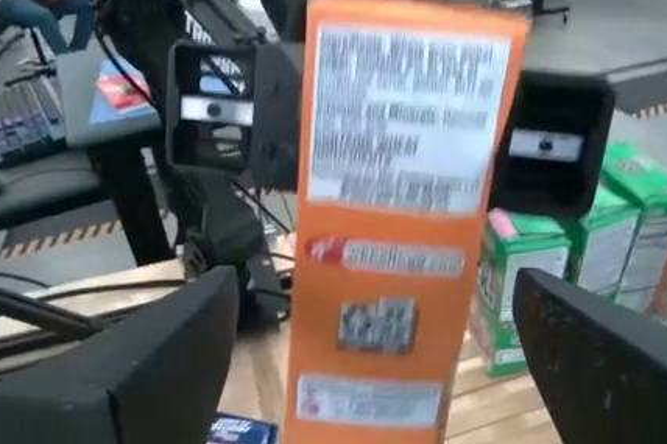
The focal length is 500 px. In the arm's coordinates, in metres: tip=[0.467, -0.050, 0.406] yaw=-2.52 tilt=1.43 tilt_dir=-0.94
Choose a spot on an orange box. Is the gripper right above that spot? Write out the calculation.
Orange box: pixel (413, 59)
Spot straight below the gripper: (381, 311)
Gap right in the image ≈ 0.009 m
Gap up in the image ≈ 0.011 m
Image right, in the arm's axes = (cos(yaw), sin(yaw)) = (cos(-2.52), sin(-2.52)) = (-0.813, -0.582)
Image up, in the arm's axes = (-sin(yaw), cos(yaw)) = (0.582, -0.813)
Move = gap right × image right + gap up × image up = 0.009 × (-0.813, -0.582) + 0.011 × (0.582, -0.813) = (-0.001, -0.014) m
Target = tip + move = (0.467, -0.050) + (-0.001, -0.014) = (0.466, -0.064) m
Distance to move = √((-0.001)² + (-0.014)²) = 0.014 m
Lined up (within 0.02 m)? 0.014 < 0.02, so yes
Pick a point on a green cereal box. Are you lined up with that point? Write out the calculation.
Green cereal box: pixel (524, 242)
Spot straight below the gripper: (381, 311)
Gap right in the image ≈ 0.097 m
Gap up in the image ≈ 0.166 m
Image right, in the arm's axes = (cos(yaw), sin(yaw)) = (cos(-2.52), sin(-2.52)) = (-0.813, -0.582)
Image up, in the arm's axes = (-sin(yaw), cos(yaw)) = (0.582, -0.813)
Move = gap right × image right + gap up × image up = 0.097 × (-0.813, -0.582) + 0.166 × (0.582, -0.813) = (0.018, -0.191) m
Target = tip + move = (0.467, -0.050) + (0.018, -0.191) = (0.485, -0.241) m
Distance to move = √(0.018² + (-0.191)²) = 0.192 m
Lined up (within 0.02 m)? 0.192 ≥ 0.02, so no
